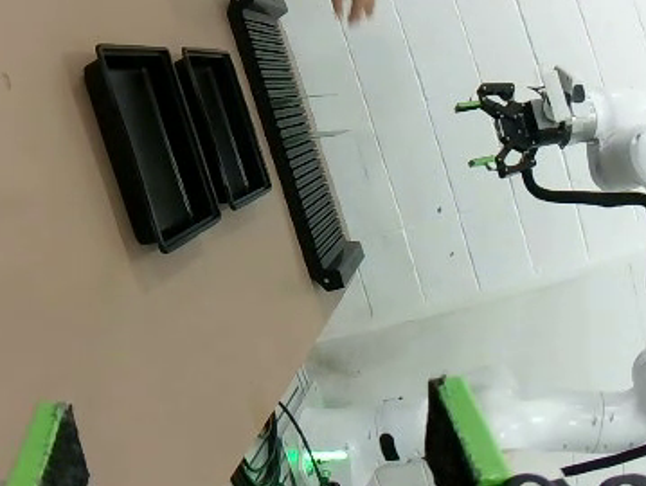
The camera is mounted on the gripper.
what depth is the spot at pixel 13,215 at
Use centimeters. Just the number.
41.2
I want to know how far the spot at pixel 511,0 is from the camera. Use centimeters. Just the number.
194.3
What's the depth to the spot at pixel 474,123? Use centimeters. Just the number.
205.0
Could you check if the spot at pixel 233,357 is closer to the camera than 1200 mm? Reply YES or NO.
YES
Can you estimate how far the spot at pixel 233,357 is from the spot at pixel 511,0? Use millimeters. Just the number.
1704
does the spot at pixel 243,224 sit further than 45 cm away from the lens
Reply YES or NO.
YES
